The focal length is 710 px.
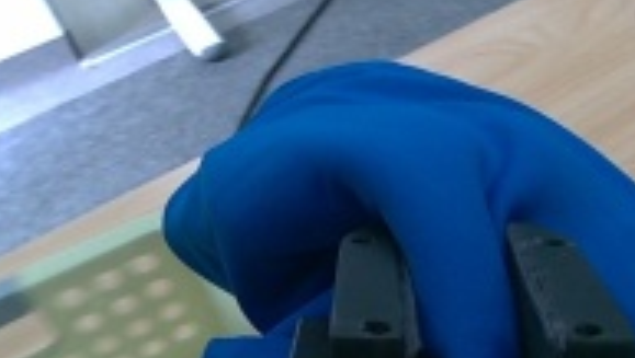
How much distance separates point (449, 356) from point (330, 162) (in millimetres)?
41

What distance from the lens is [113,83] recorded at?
164.4 centimetres

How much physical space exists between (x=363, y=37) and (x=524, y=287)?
1558 mm

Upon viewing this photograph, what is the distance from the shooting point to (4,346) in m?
0.355

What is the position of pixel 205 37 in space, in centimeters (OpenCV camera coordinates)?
(-24.5, -31.4, 166.0)

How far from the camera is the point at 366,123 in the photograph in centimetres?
11.6

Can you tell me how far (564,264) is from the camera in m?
0.088

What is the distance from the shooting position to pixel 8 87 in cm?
170.6

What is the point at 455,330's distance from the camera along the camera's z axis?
0.086m

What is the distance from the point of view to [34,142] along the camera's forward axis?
60.59 inches

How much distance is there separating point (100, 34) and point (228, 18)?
1.017 ft

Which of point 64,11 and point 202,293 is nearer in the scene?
point 202,293

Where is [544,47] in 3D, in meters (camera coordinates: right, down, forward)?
(0.145, -0.084, 0.449)

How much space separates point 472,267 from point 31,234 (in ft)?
4.495

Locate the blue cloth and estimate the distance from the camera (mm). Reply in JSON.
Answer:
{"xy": [465, 188], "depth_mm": 102}

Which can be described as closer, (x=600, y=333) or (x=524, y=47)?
(x=600, y=333)

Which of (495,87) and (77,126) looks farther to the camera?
(77,126)

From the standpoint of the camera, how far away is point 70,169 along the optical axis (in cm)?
146.0
